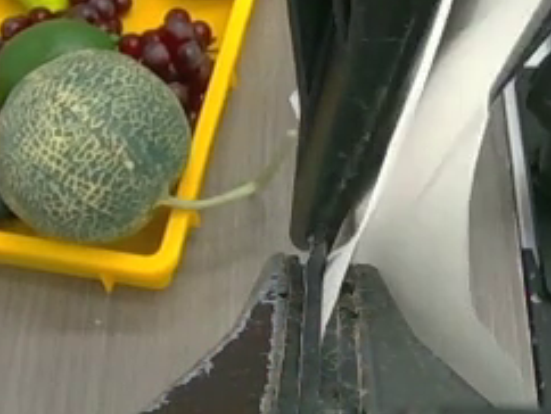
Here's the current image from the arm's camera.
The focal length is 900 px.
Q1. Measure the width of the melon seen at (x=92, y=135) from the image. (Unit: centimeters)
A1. 10.8 cm

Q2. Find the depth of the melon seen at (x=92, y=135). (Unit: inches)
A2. 19.9 in

